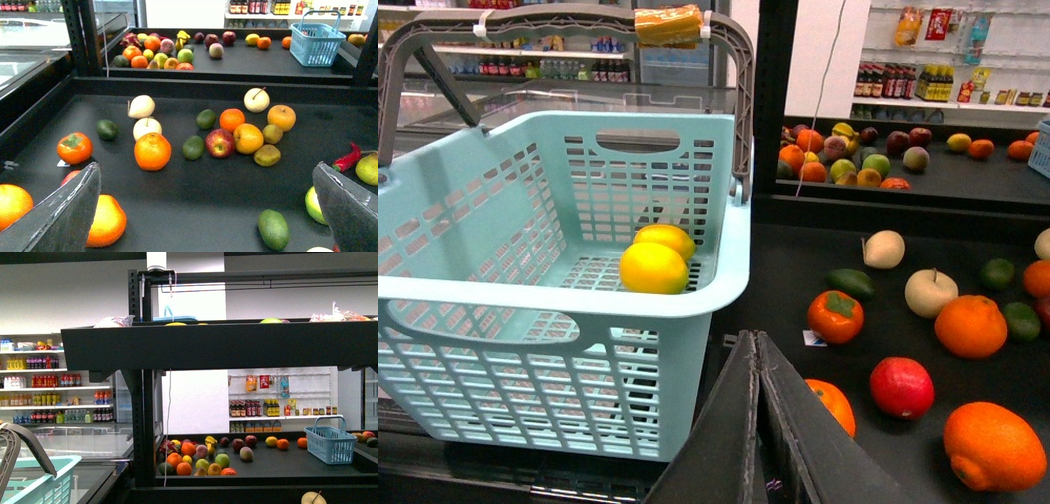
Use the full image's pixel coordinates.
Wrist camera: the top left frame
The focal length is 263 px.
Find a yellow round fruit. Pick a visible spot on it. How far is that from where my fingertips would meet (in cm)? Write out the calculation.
Where the fingertips would meet: pixel (203, 173), depth ≈ 10.0 cm
Yellow round fruit: pixel (247, 138), depth ≈ 71.6 cm
Forward = object depth − fingertip depth = 71.6 − 10.0 = 61.6 cm
Right of the fingertips ≈ 16.7 cm
Down from the fingertips ≈ 4.3 cm
Distance = √(forward² + right² + down²) = √(61.6² + 16.7² + 4.3²) = 64.0 cm
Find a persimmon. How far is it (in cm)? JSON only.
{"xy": [75, 146], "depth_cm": 67.6}
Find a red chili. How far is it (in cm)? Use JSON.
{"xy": [348, 158], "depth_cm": 69.2}
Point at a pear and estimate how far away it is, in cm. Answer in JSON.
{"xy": [372, 167], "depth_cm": 62.3}
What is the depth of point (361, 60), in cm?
97.4
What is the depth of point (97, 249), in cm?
50.5
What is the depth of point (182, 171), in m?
0.688
